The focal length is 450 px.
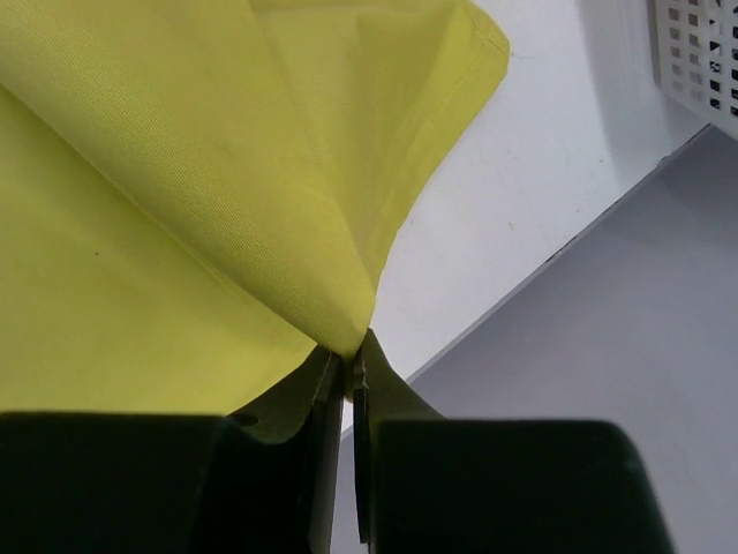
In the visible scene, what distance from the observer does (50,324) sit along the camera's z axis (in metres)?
0.20

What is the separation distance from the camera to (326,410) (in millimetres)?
82

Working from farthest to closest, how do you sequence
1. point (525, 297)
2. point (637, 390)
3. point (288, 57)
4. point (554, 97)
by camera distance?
point (525, 297) → point (637, 390) → point (554, 97) → point (288, 57)

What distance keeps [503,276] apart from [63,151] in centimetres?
25.5

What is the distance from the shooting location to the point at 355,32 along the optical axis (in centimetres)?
18.7

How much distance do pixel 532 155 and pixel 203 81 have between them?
188mm

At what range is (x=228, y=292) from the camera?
0.22 meters

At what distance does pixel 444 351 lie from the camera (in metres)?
0.33

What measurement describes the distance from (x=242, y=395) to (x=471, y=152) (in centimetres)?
18.6

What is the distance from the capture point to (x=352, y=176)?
0.21 meters

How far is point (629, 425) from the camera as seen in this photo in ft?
0.94

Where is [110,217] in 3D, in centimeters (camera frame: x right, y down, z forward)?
(-10.9, -2.8, 18.9)

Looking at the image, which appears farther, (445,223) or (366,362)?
(445,223)

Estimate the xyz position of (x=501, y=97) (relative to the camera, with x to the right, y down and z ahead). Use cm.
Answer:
(6.9, -9.8, 23.7)

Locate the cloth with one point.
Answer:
[230, 184]

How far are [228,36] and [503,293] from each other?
23.4 cm

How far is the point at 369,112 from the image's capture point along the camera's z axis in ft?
0.68

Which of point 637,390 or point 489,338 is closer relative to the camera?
point 637,390
